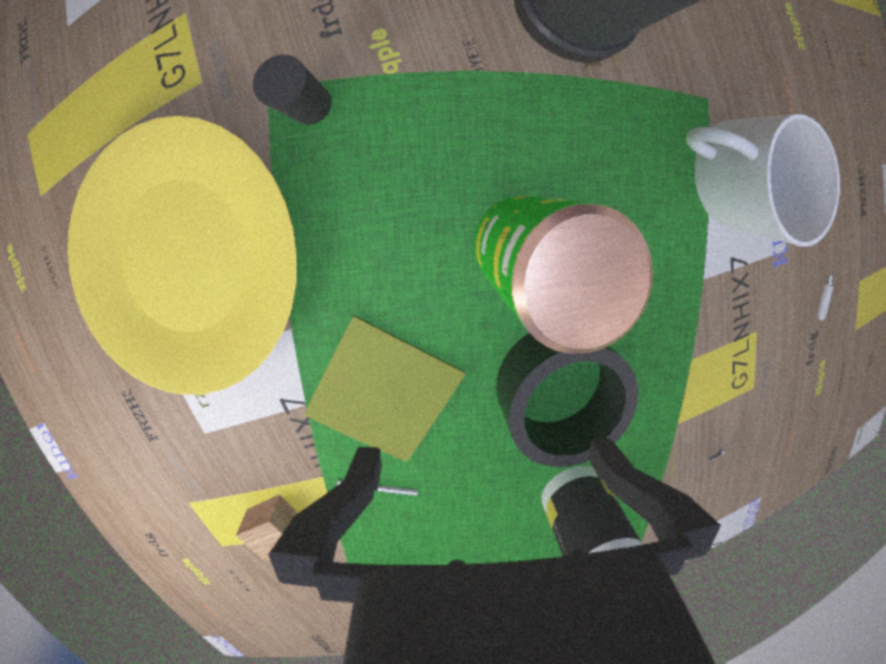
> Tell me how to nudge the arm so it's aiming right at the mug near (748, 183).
Right: 0.183 meters; up: 0.132 meters
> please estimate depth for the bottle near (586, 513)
0.296 meters
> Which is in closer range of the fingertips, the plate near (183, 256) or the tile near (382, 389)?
The tile
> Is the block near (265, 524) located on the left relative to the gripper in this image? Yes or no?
Yes
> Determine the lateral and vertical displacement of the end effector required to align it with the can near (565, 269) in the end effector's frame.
Right: 0.030 meters; up: 0.078 meters
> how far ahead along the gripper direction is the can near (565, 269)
0.013 meters
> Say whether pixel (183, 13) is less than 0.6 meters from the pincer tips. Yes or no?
Yes
